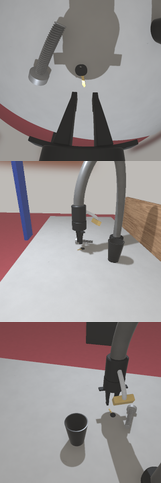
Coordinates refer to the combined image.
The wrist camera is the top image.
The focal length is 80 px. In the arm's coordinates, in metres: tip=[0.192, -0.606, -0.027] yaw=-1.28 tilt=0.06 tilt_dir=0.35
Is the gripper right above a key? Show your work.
Key: pixel (81, 72)
Spot straight below the gripper: (85, 80)
Error right in the picture ≈ -0.007 m
Error up in the picture ≈ 0.020 m
Picture right, in the arm's axes = (cos(yaw), sin(yaw)) = (cos(-1.28), sin(-1.28)) = (0.287, -0.958)
Picture up, in the arm's axes = (-sin(yaw), cos(yaw)) = (0.958, 0.287)
Move = error right · picture right + error up · picture up = -0.007 · (0.287, -0.958) + 0.020 · (0.958, 0.287) = (0.017, 0.012) m
Goal = tip + move = (0.192, -0.606) + (0.017, 0.012) = (0.209, -0.594) m
Distance to move = √(0.017² + 0.012²) = 0.021 m
Lined up (within 0.02 m)? 0.021 ≥ 0.02, so no
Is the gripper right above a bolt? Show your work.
Bolt: pixel (46, 56)
Spot straight below the gripper: (85, 80)
Error right in the picture ≈ -0.058 m
Error up in the picture ≈ 0.055 m
Picture right, in the arm's axes = (cos(yaw), sin(yaw)) = (cos(-1.28), sin(-1.28)) = (0.287, -0.958)
Picture up, in the arm's axes = (-sin(yaw), cos(yaw)) = (0.958, 0.287)
Move = error right · picture right + error up · picture up = -0.058 · (0.287, -0.958) + 0.055 · (0.958, 0.287) = (0.036, 0.071) m
Goal = tip + move = (0.192, -0.606) + (0.036, 0.071) = (0.228, -0.535) m
Distance to move = √(0.036² + 0.071²) = 0.080 m
Lined up (within 0.02 m)? 0.080 ≥ 0.02, so no
